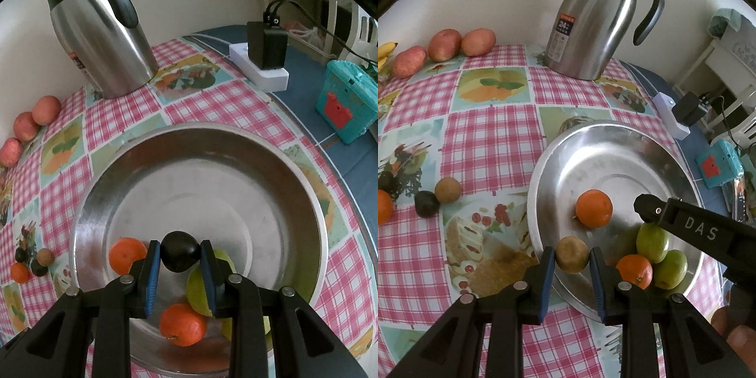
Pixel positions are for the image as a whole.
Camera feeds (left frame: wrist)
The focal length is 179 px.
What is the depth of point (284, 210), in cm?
13.6
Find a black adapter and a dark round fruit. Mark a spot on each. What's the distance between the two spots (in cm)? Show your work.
Black adapter: pixel (264, 58), depth ≈ 14.7 cm
Dark round fruit: pixel (180, 254), depth ≈ 11.0 cm
Offset in the image plane ≈ 23.3 cm
Depth offset = 14.7 - 11.0 = 3.7 cm
Distance = √(offset in the image plane² + depth offset²) = √(23.3² + 3.7²) = 23.6 cm
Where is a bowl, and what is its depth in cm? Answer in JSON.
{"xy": [280, 163], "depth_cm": 12.8}
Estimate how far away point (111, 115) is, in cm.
24.0
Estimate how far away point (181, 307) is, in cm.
12.3
